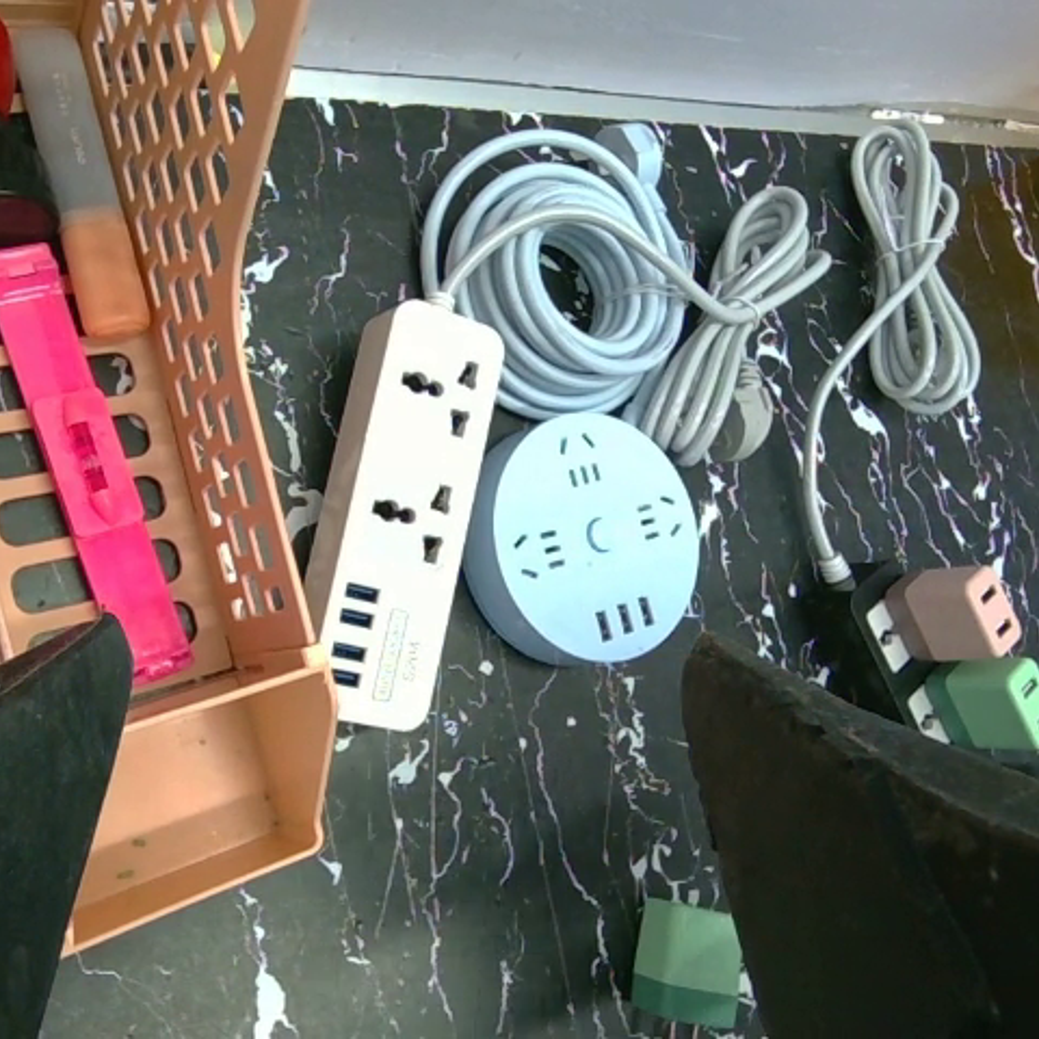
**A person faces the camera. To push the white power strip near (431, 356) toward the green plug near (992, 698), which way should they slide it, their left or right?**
left

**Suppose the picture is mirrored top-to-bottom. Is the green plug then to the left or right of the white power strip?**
right

